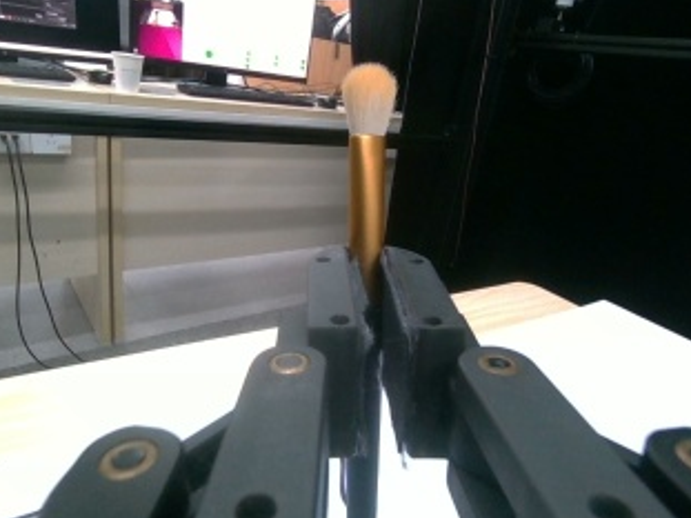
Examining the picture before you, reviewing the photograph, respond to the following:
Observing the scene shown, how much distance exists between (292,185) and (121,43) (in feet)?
2.268

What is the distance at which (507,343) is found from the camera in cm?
45.0

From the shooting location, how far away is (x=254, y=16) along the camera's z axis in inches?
62.78

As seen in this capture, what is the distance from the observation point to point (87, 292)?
1450 millimetres

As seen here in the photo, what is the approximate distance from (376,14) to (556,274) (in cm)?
94.1

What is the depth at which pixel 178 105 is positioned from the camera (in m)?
1.262

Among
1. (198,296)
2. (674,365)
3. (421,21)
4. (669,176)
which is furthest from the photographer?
(198,296)

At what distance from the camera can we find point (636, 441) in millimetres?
349

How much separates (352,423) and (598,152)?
1.373 metres

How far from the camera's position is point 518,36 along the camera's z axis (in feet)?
4.438

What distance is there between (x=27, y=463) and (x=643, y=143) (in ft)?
4.352

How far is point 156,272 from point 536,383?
1.821 m

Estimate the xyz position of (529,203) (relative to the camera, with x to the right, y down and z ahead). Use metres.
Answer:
(0.539, -0.164, 1.440)

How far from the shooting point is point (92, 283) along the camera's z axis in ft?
4.611

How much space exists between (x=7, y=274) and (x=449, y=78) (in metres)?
1.280

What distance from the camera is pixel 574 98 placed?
1.312 meters

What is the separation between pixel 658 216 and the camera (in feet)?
3.745

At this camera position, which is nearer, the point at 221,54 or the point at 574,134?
the point at 574,134

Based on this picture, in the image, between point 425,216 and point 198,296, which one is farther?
point 198,296

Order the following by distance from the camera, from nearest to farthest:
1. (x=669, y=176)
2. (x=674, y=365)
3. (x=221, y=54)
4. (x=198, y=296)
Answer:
(x=674, y=365) < (x=669, y=176) < (x=221, y=54) < (x=198, y=296)

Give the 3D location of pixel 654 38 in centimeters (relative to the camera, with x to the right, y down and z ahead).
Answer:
(68.5, -49.0, 109.8)

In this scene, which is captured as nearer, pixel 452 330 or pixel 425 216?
pixel 452 330

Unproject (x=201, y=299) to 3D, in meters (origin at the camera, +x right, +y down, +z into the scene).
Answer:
(-0.535, 0.148, 1.750)
